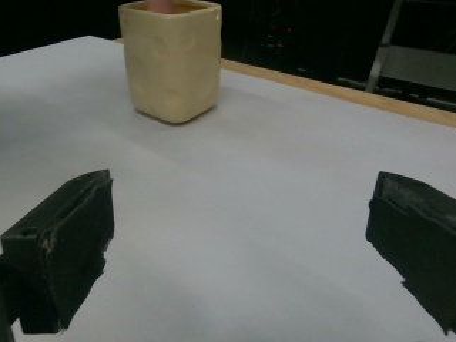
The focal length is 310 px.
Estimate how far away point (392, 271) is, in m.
0.191
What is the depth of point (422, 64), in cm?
141.1
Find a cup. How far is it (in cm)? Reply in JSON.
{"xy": [171, 60], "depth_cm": 28.8}
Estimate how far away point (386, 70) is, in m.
1.511
